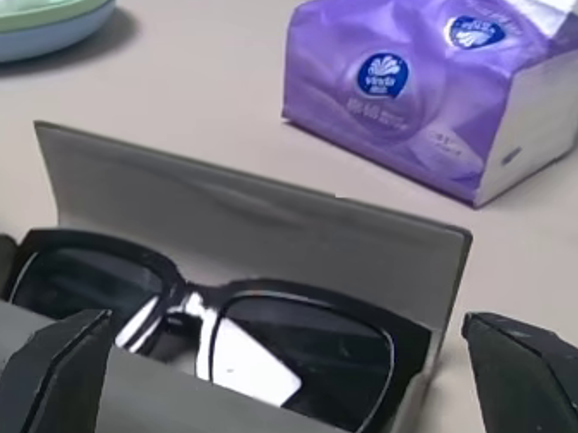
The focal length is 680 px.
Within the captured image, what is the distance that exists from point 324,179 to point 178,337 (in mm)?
137

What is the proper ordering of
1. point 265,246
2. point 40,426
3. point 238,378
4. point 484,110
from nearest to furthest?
point 40,426, point 238,378, point 265,246, point 484,110

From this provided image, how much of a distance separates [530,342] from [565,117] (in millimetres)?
257

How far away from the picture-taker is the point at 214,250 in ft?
0.786

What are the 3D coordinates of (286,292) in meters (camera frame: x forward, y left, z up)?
(0.211, 0.001, -0.024)

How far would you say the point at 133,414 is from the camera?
16.9 centimetres

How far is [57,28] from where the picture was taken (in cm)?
41.5

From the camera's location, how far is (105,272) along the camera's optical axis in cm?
21.9

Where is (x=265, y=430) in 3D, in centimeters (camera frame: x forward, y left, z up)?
(16.1, 0.6, -5.2)

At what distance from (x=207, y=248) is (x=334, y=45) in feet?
0.450

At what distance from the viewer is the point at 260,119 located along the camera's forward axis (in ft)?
1.226

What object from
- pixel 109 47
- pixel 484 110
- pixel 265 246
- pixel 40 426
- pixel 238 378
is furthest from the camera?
pixel 109 47

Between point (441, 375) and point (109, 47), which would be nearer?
point (441, 375)

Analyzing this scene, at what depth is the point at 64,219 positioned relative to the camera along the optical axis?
25.7 centimetres

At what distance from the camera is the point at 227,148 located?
34.3 cm

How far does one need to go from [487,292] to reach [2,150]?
0.232m

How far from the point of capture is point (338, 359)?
0.196 m

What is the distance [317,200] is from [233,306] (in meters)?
0.042

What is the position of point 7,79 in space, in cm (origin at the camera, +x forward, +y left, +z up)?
(40.1, 16.9, 8.2)

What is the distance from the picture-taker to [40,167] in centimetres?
31.4

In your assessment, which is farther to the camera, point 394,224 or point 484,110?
point 484,110

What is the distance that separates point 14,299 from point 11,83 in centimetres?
22.4

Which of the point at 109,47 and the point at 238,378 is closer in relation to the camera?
the point at 238,378
